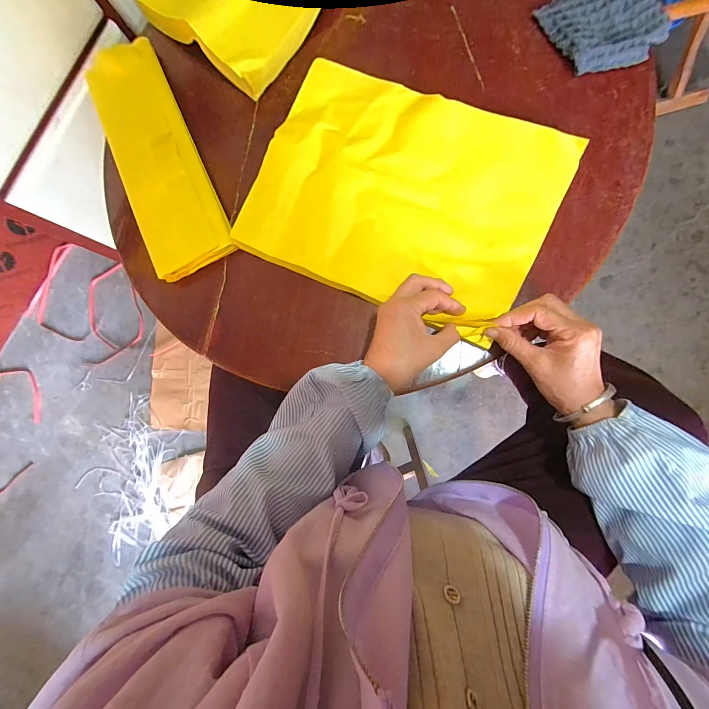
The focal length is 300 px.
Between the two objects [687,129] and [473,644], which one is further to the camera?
[687,129]

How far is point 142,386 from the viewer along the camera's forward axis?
0.993 metres

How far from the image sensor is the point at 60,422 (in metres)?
1.024

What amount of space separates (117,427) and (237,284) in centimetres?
91.3

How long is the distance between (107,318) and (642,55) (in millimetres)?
1394

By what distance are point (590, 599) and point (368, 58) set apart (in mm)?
615

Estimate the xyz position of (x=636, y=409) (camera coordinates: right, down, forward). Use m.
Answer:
(0.271, 0.053, 0.292)

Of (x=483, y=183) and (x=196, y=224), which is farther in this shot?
(x=196, y=224)

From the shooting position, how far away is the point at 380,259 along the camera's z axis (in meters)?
0.379

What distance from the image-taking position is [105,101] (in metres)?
0.447

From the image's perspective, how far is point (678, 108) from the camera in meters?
0.810

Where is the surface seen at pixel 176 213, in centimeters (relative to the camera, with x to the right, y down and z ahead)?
(-23.9, -18.8, 40.8)

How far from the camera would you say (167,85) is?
44.9cm

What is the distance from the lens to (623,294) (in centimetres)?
82.5

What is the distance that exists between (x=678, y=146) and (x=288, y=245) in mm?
1110

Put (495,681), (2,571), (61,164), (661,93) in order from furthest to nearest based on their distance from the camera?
1. (2,571)
2. (661,93)
3. (61,164)
4. (495,681)

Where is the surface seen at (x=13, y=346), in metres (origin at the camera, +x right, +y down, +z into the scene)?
(-1.205, -0.028, 1.075)

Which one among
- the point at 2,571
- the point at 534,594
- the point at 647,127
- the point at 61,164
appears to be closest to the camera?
the point at 534,594

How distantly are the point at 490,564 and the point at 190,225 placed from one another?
490 mm

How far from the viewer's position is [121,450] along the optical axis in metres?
0.998

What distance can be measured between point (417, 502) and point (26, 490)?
142.0 cm

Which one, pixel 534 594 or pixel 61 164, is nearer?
pixel 534 594

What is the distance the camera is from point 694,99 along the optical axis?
2.625 ft
